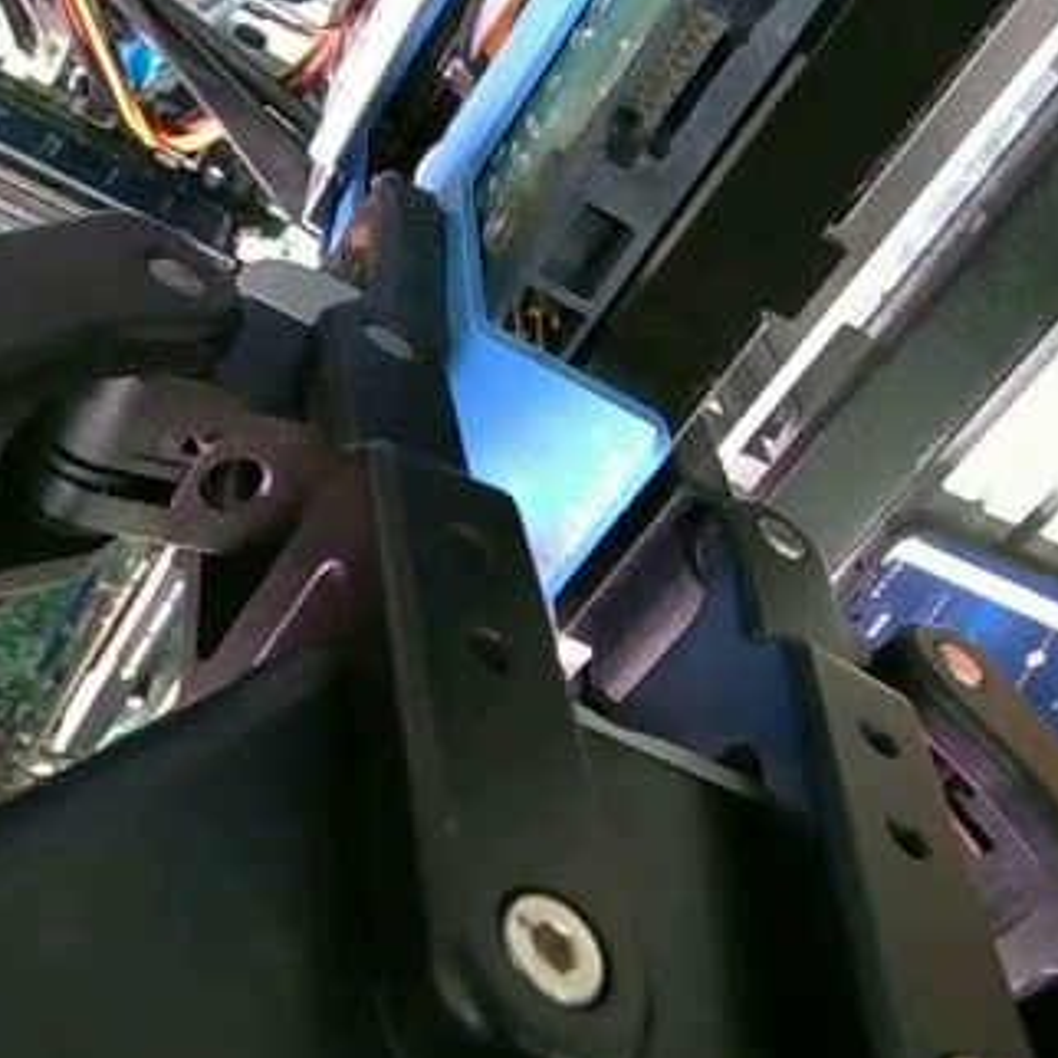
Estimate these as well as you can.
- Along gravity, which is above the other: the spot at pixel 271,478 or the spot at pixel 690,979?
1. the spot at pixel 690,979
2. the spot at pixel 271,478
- 1
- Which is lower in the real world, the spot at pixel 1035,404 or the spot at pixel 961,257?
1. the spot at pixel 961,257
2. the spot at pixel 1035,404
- 2
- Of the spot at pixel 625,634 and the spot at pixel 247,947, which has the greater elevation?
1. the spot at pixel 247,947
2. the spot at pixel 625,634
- 1
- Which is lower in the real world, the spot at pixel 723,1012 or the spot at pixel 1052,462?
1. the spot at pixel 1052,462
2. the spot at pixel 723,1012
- 1
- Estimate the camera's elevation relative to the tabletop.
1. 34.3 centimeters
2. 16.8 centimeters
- 1
